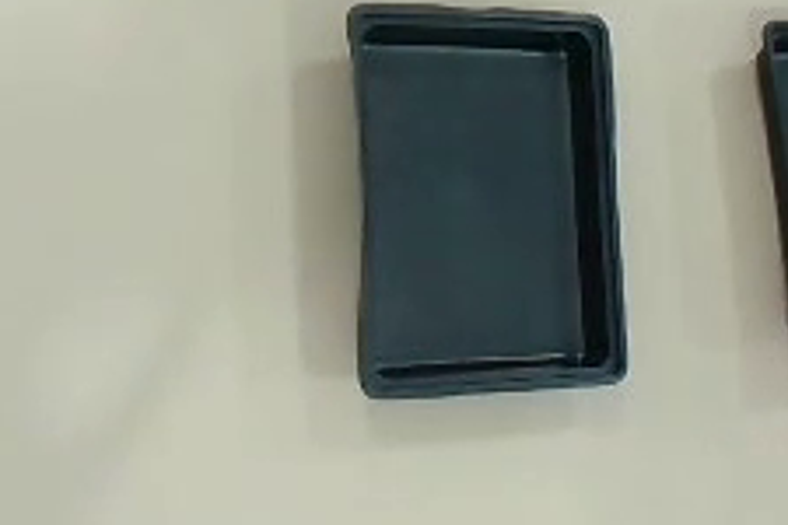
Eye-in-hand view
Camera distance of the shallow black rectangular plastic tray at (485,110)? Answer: Maybe 645 mm.
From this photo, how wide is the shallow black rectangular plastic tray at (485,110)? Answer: About 127 mm across.
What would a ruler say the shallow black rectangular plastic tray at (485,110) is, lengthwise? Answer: It measures roughly 189 mm.
